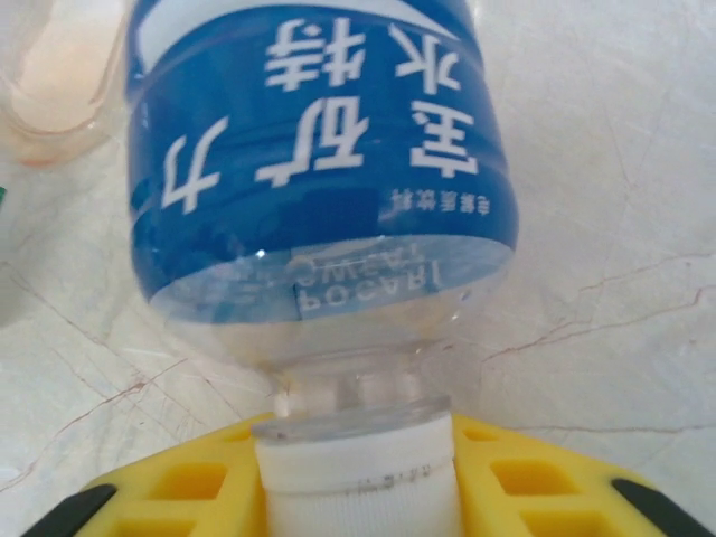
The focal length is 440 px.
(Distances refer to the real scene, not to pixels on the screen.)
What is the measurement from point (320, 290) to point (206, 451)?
1.43 inches

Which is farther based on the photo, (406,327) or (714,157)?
(714,157)

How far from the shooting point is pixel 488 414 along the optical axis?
0.101m

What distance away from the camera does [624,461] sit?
0.095m

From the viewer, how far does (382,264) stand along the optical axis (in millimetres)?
61

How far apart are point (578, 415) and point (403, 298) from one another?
62 mm

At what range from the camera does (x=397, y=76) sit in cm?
6.4

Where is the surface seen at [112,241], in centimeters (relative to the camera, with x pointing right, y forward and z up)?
(-6.8, 12.4, 0.8)

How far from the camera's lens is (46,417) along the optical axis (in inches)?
4.58

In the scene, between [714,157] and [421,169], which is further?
[714,157]

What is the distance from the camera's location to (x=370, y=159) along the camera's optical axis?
6.0 cm

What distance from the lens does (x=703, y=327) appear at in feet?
0.321

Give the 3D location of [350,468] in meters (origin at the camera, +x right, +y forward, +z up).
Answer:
(0.000, 0.061, -0.027)

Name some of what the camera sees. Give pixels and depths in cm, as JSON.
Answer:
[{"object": "blue bottle", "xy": [324, 169], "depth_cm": 5.9}]

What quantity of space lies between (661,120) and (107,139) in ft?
0.500

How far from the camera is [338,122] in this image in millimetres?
60

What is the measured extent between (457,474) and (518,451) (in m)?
0.013
